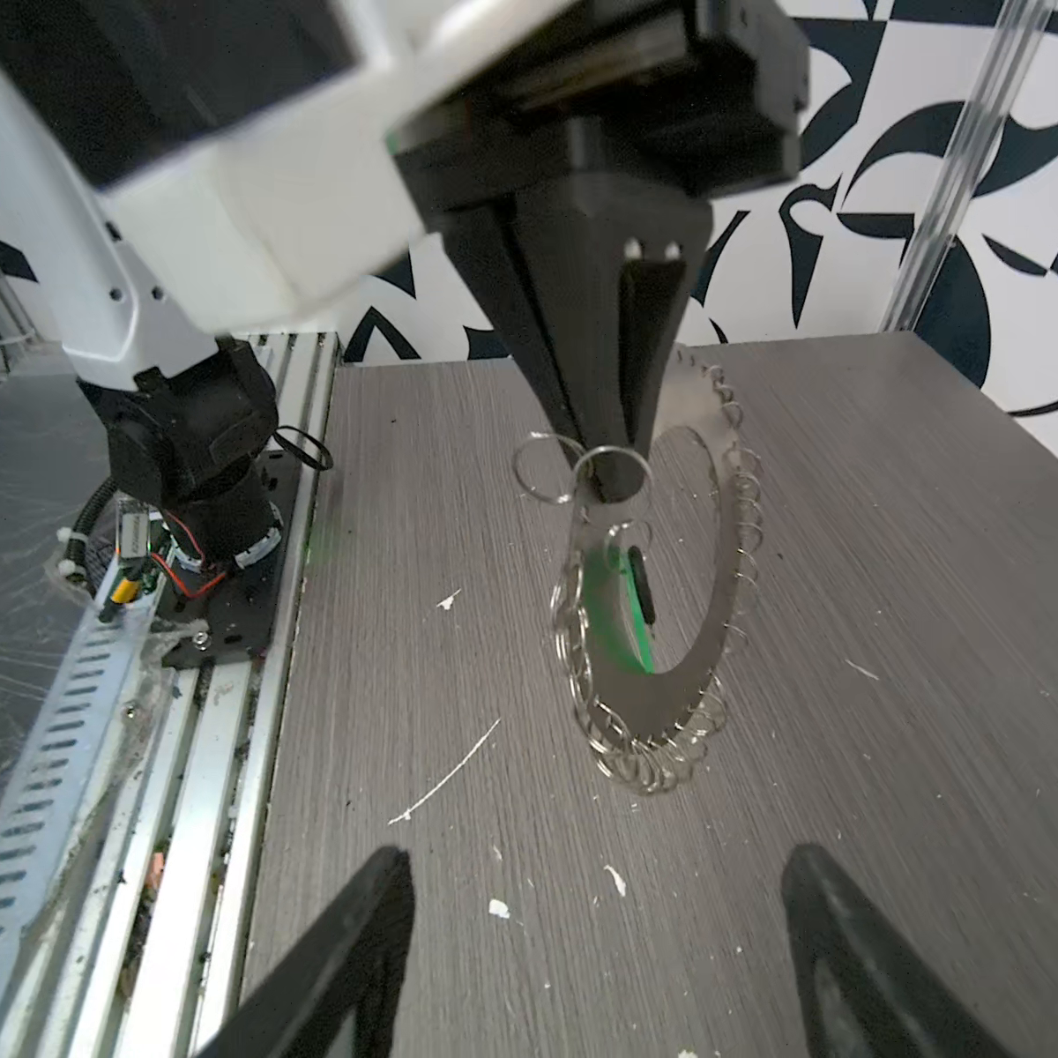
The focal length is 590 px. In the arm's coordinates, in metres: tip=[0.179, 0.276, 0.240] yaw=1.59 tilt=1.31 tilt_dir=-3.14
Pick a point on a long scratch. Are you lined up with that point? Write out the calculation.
Long scratch: at (449, 769)
Where the gripper would land if lowered vertically: below the picture
Gap right in the picture ≈ -0.070 m
Gap up in the picture ≈ 0.135 m
Picture right, in the arm's axes = (cos(yaw), sin(yaw)) = (cos(1.59), sin(1.59)) = (-0.019, 1.000)
Picture up, in the arm's axes = (-sin(yaw), cos(yaw)) = (-1.000, -0.019)
Move = gap right × picture right + gap up × picture up = -0.070 × (-0.019, 1.000) + 0.135 × (-1.000, -0.019) = (-0.134, -0.073) m
Goal = tip + move = (0.179, 0.276) + (-0.134, -0.073) = (0.045, 0.203) m
Length of the move = √((-0.134)² + (-0.073)²) = 0.153 m
Lined up (within 0.02 m)? 0.153 ≥ 0.02, so no
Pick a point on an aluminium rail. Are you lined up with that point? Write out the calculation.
Aluminium rail: at (204, 777)
Where the gripper would land if lowered vertically: below the picture
Gap right in the picture ≈ -0.203 m
Gap up in the picture ≈ 0.127 m
Picture right, in the arm's axes = (cos(yaw), sin(yaw)) = (cos(1.59), sin(1.59)) = (-0.019, 1.000)
Picture up, in the arm's axes = (-sin(yaw), cos(yaw)) = (-1.000, -0.019)
Move = gap right × picture right + gap up × picture up = -0.203 × (-0.019, 1.000) + 0.127 × (-1.000, -0.019) = (-0.123, -0.205) m
Goal = tip + move = (0.179, 0.276) + (-0.123, -0.205) = (0.056, 0.071) m
Length of the move = √((-0.123)² + (-0.205)²) = 0.239 m
Lined up (within 0.02 m)? 0.239 ≥ 0.02, so no
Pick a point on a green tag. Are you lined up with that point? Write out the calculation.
Green tag: at (609, 594)
Where the gripper would land if lowered vertically: below the picture
Gap right in the picture ≈ 0.005 m
Gap up in the picture ≈ 0.085 m
Picture right, in the arm's axes = (cos(yaw), sin(yaw)) = (cos(1.59), sin(1.59)) = (-0.019, 1.000)
Picture up, in the arm's axes = (-sin(yaw), cos(yaw)) = (-1.000, -0.019)
Move = gap right × picture right + gap up × picture up = 0.005 × (-0.019, 1.000) + 0.085 × (-1.000, -0.019) = (-0.085, 0.003) m
Goal = tip + move = (0.179, 0.276) + (-0.085, 0.003) = (0.094, 0.279) m
Length of the move = √((-0.085)² + 0.003²) = 0.085 m
Lined up (within 0.02 m)? 0.085 ≥ 0.02, so no
